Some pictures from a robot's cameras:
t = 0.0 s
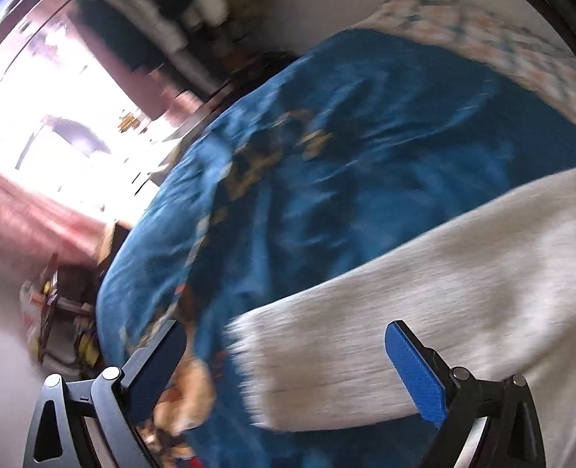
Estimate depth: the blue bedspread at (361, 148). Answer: 28.5 cm, roughly.
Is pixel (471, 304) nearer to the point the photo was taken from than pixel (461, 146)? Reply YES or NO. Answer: YES
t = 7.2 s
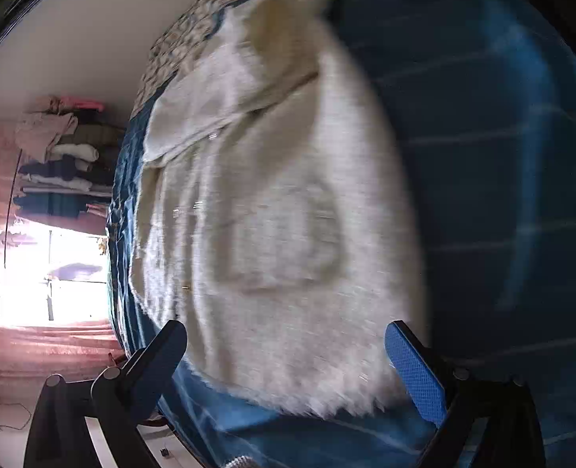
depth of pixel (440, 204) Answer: Roughly 12.6 cm.
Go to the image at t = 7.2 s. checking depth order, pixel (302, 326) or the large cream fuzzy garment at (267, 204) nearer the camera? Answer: Closer: pixel (302, 326)
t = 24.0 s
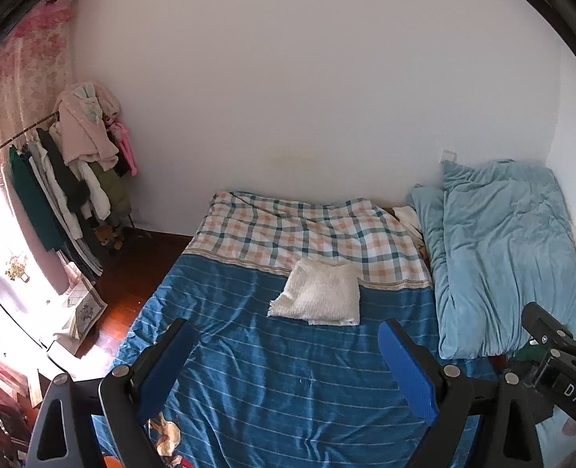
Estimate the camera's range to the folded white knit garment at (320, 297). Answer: 84.7 cm.
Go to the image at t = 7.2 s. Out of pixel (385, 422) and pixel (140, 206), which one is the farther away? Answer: pixel (140, 206)
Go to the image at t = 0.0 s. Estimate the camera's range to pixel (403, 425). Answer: The camera is 15.2 cm from pixel (403, 425).
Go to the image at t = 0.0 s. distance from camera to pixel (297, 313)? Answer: Approximately 21.8 cm.
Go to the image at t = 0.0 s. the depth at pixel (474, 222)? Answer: I'd estimate 18.9 cm.
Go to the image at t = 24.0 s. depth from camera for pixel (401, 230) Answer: Pixel (401, 230) sits about 113.6 cm away.
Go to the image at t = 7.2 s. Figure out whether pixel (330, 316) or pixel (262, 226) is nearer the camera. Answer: Pixel (330, 316) is nearer the lens.
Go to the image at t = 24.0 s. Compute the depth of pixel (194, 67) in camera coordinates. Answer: That's 103.2 cm.
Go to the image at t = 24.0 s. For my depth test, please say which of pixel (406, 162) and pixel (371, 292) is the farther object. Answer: That would be pixel (406, 162).
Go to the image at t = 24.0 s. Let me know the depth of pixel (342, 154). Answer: Its depth is about 122.0 cm.
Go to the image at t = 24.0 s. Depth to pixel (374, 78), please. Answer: Somewhere near 92.8 cm.
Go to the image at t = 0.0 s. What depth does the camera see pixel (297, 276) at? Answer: 24.8 cm from the camera.
